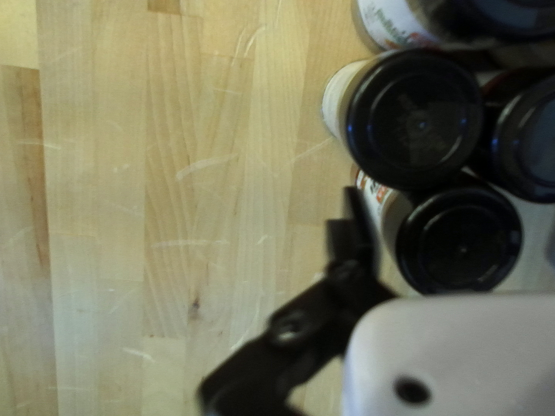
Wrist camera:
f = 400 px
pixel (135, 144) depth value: 235 mm
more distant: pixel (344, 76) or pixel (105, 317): Pixel (105, 317)
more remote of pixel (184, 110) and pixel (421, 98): Pixel (184, 110)
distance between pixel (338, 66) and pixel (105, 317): 214 mm
